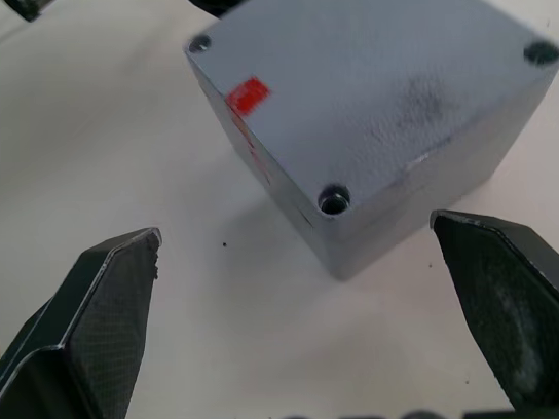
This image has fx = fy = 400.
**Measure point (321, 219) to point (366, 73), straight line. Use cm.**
approx. 3.9 cm

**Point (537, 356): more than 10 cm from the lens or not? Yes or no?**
no

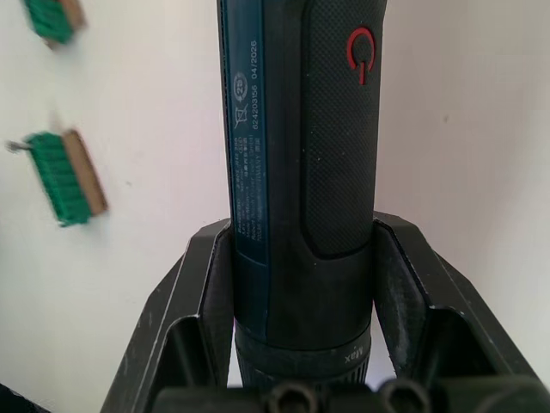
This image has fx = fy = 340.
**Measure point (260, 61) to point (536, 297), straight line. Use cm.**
approx. 10.6 cm

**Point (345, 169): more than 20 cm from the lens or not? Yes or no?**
no

